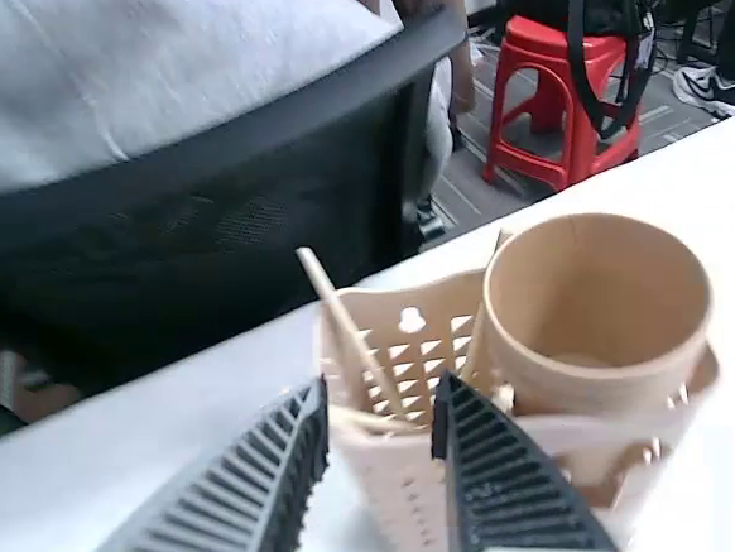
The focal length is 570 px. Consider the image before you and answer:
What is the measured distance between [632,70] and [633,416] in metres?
1.290

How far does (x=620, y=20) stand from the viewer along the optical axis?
1194 mm

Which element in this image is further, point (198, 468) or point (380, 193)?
point (380, 193)

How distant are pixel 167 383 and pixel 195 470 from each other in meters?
0.383

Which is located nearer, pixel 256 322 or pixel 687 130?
pixel 256 322

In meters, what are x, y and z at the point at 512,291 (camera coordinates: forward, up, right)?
(0.246, -0.007, 0.062)

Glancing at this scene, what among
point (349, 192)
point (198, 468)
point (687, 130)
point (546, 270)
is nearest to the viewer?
point (198, 468)

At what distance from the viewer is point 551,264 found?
245mm

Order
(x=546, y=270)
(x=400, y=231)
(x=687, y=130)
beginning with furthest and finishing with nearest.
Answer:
(x=687, y=130)
(x=400, y=231)
(x=546, y=270)

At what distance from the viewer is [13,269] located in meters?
0.434

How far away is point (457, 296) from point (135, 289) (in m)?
0.323

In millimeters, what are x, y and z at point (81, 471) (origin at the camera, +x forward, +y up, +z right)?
(411, -142, -208)

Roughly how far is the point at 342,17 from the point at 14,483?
0.437 meters

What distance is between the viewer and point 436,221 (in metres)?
0.701

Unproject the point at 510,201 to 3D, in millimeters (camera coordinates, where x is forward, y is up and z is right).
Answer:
(1369, 177, 342)

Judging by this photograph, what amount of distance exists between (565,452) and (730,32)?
1.771m

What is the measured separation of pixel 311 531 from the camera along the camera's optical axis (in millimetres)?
352

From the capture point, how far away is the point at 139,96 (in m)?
0.378

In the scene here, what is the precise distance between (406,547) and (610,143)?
4.314 ft

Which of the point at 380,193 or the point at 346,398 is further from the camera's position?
the point at 380,193

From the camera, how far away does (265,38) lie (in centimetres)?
41.4

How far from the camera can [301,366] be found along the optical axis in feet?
1.433

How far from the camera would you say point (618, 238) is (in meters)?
0.225
